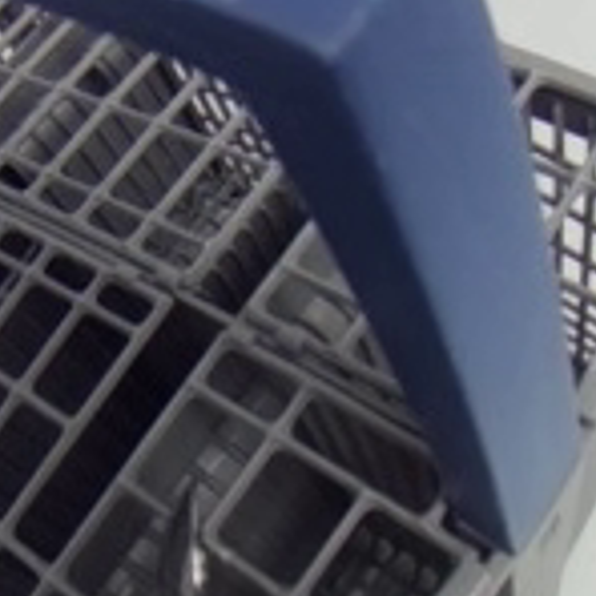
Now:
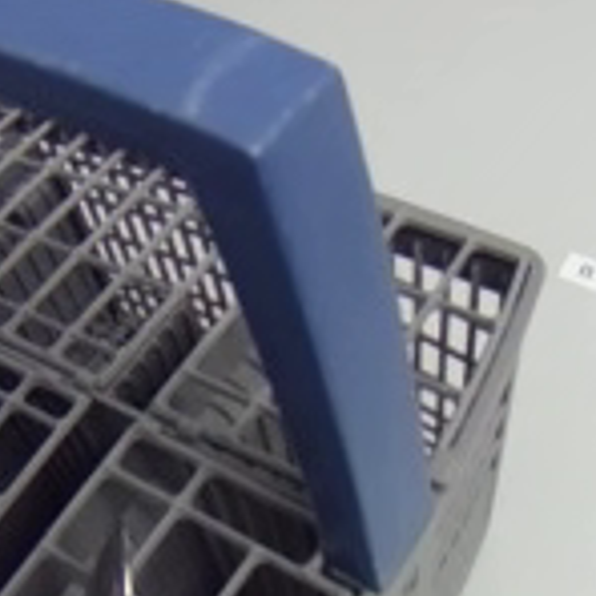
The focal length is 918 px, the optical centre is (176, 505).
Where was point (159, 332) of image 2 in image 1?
[251, 215]
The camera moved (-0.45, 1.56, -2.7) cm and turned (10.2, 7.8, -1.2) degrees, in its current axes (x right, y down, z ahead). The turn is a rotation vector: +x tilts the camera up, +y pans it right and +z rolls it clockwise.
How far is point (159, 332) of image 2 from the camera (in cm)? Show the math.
Same point in image 1: (251, 215)
Lens distortion: too large to triangulate
Depth by eye: about 18.7 cm
